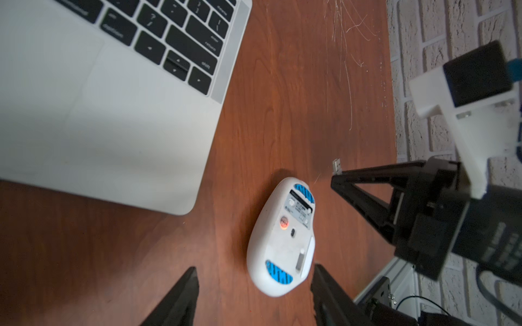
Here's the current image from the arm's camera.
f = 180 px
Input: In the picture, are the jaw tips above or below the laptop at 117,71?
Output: below
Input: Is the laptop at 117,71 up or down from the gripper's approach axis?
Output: up
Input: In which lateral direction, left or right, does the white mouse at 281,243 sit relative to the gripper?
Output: right
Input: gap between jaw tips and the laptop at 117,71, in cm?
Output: 14.5 cm
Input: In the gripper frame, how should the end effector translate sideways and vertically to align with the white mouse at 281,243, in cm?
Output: 2.3 cm right / 5.0 cm down
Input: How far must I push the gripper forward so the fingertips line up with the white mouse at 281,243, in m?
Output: 0.060 m
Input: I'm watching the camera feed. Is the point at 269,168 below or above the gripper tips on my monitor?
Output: above
